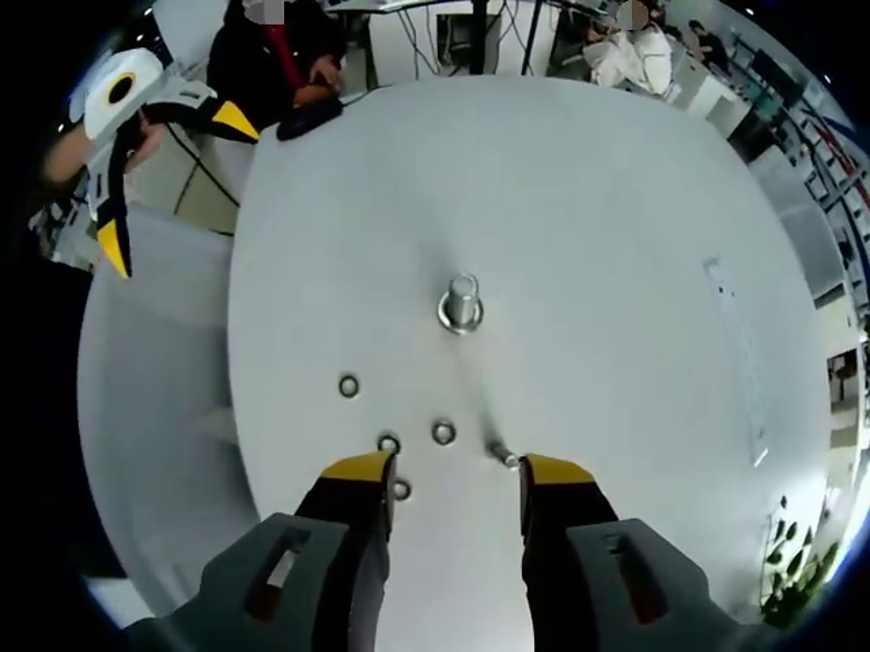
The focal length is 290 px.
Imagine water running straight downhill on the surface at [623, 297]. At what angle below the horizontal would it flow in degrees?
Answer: 0 degrees
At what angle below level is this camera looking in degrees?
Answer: 73 degrees
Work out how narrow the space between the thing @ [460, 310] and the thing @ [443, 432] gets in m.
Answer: 0.067 m
